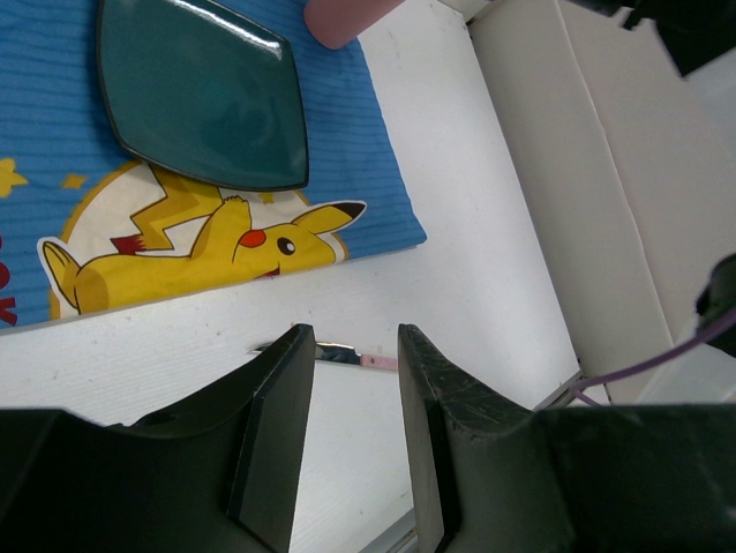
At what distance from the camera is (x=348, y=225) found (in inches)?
18.95

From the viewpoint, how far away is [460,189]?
67.6 centimetres

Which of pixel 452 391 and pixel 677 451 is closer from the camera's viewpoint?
pixel 677 451

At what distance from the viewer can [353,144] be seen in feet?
1.722

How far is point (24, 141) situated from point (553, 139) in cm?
80.4

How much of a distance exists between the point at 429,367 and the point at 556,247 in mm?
839

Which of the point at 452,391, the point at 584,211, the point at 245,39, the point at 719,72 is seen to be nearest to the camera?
the point at 452,391

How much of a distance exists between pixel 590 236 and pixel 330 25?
58.1cm

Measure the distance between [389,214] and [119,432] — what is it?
0.499 metres

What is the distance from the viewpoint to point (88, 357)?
289 millimetres

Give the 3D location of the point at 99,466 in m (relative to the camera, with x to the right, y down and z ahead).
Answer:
(-0.024, 0.017, 0.040)

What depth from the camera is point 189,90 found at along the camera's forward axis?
380mm

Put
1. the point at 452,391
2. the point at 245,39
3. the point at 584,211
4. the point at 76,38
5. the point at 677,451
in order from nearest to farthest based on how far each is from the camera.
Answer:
the point at 677,451
the point at 452,391
the point at 76,38
the point at 245,39
the point at 584,211

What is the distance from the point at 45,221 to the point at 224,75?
0.671 ft

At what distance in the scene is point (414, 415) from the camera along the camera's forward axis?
98 millimetres

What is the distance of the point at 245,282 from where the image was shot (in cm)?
38.5

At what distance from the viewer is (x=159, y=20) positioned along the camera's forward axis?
14.78 inches

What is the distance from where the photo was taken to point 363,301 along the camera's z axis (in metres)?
0.475

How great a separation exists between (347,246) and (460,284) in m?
0.209

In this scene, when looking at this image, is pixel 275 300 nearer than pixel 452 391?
No

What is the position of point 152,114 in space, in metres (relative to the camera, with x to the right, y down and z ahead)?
(-0.166, -0.125, 0.348)

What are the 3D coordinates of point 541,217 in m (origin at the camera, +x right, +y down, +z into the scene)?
(0.336, -0.114, 0.871)

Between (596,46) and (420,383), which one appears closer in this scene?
(420,383)
